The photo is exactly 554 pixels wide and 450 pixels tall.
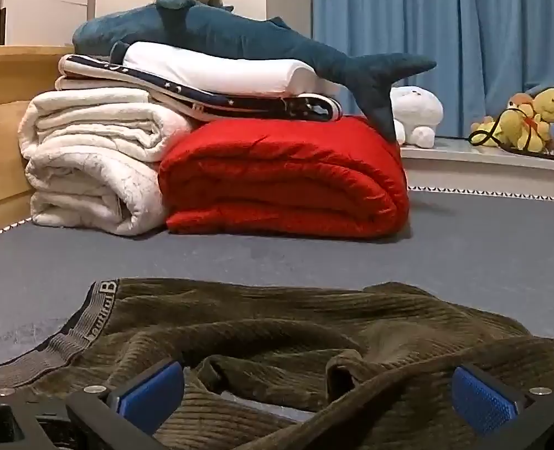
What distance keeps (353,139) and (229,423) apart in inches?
29.37

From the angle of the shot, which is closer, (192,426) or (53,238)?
(192,426)

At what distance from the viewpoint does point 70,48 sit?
54.58 inches

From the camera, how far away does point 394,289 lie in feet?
1.85

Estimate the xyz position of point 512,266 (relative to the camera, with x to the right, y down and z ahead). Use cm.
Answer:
(45.7, 7.3, 71.5)

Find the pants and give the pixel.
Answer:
(322, 367)

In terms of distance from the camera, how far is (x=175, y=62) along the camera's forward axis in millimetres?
1089

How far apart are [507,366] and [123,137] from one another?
1058 millimetres

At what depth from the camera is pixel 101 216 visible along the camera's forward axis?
1.09m

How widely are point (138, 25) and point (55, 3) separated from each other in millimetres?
609

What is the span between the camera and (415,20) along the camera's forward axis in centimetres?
182.6

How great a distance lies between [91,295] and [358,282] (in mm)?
444

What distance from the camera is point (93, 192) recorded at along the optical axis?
1.10 meters

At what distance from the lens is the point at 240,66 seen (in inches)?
40.54

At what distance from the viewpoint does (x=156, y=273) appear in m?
0.80

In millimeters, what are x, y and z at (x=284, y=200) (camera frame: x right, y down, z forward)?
(17, -56, 948)

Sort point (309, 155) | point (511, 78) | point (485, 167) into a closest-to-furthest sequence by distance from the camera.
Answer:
point (309, 155), point (485, 167), point (511, 78)

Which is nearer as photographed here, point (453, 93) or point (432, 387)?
point (432, 387)
